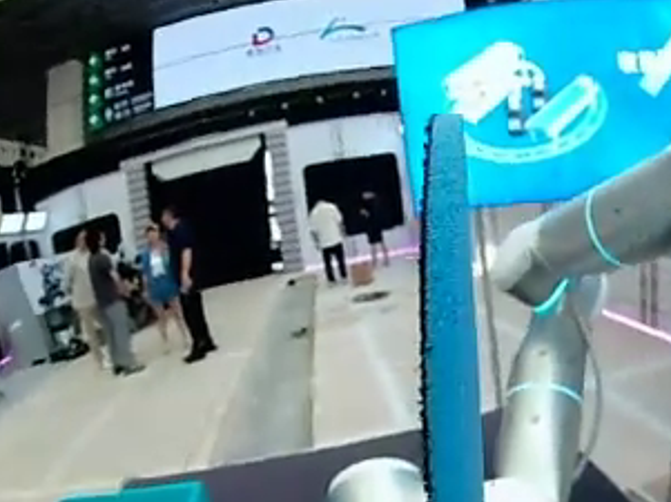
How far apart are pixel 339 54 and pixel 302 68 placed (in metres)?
0.631

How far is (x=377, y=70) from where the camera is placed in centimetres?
737.2

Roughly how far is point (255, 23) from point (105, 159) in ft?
10.808

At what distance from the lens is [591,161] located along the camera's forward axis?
1.223 meters

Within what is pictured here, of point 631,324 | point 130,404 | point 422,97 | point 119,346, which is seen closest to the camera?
point 422,97

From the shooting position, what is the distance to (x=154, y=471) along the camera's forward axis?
2565mm

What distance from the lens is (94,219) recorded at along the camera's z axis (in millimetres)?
7509

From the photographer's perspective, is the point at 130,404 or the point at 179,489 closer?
the point at 179,489

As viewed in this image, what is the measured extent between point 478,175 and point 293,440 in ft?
6.565

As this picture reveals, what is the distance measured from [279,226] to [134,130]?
3.149 m

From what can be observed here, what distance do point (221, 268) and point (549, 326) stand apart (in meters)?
7.752

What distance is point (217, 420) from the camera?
3214mm

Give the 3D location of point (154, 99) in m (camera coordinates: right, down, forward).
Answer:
(-3.111, -2.555, 7.206)

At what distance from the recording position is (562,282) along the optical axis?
55.5 centimetres

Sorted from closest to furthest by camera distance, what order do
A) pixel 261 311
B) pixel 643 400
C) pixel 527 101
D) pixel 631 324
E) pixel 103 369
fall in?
pixel 527 101 < pixel 643 400 < pixel 631 324 < pixel 103 369 < pixel 261 311

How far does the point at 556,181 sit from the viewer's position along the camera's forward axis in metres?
1.283

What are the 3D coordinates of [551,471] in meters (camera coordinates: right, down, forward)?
(0.211, 0.221, 0.399)

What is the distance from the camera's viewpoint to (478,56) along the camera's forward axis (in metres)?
1.344

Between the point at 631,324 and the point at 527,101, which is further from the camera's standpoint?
the point at 631,324

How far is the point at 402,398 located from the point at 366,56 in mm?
5941

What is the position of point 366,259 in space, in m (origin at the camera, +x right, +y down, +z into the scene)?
(0.498, 0.145, 7.573)

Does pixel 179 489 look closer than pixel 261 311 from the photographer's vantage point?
Yes

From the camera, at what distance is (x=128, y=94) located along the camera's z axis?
7.240 m
